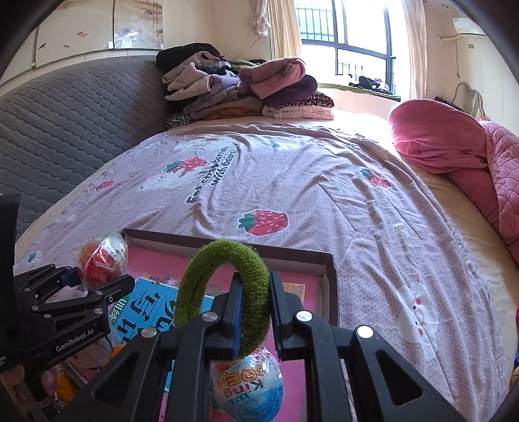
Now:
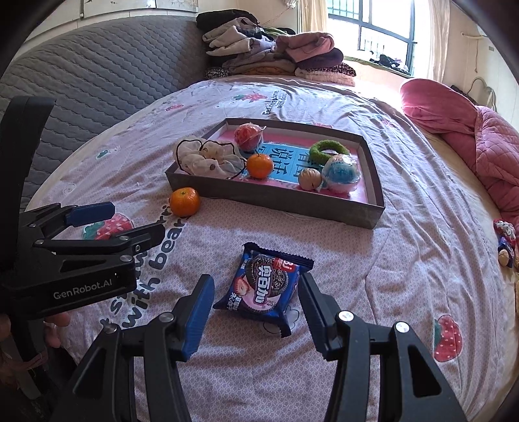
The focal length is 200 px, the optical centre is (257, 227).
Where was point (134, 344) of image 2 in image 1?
on the gripper
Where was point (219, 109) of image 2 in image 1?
[140, 194]
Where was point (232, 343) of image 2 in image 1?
out of view
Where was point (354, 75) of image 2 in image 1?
[331, 105]
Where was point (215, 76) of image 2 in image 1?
[175, 125]
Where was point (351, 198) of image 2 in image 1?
out of view
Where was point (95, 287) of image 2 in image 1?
on the gripper
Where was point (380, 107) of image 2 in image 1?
[367, 150]
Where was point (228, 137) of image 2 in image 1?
hidden
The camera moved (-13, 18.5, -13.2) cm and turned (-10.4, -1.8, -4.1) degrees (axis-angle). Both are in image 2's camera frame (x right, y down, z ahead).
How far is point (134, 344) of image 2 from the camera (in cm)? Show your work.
In image 1: it moves with the camera, so can't triangulate
Depth ~ 6.0 cm
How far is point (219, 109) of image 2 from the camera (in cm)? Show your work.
In image 1: (140, 194)
Lens distortion: too large to triangulate
Depth ~ 50.7 cm
